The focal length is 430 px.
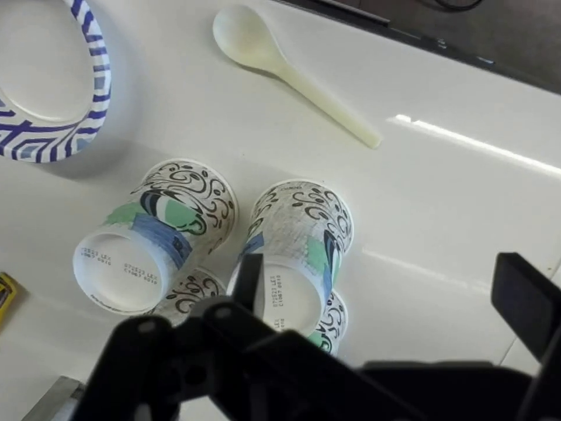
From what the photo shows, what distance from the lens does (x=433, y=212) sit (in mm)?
337

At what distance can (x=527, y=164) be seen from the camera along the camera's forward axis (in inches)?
12.18

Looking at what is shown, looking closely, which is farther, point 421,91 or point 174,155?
point 174,155

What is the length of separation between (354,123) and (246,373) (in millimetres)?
252

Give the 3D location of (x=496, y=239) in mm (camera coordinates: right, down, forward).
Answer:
(173, 23, 336)

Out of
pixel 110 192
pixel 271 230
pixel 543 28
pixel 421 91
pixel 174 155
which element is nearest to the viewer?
pixel 271 230

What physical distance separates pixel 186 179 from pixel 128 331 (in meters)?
0.233

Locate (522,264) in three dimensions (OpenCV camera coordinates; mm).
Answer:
(81, 18, 140)

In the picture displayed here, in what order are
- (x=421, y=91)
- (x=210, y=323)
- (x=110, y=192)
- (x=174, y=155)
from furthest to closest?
1. (x=110, y=192)
2. (x=174, y=155)
3. (x=421, y=91)
4. (x=210, y=323)

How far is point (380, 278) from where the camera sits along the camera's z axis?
369mm

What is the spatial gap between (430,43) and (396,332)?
0.807ft

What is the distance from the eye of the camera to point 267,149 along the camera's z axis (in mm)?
343

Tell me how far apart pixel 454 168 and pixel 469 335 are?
15.8 cm

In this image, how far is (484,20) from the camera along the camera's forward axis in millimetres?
1027

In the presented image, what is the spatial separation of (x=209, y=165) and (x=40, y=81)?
14.8 centimetres

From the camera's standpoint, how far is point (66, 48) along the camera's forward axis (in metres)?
0.338

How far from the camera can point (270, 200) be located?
0.327 metres

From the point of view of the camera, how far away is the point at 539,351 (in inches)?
5.02

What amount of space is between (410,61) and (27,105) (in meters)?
0.305

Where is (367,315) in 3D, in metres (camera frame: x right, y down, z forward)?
(0.079, 0.095, 0.385)

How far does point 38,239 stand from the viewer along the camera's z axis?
1.374ft

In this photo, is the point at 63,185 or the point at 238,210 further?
the point at 63,185

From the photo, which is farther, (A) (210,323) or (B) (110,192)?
(B) (110,192)
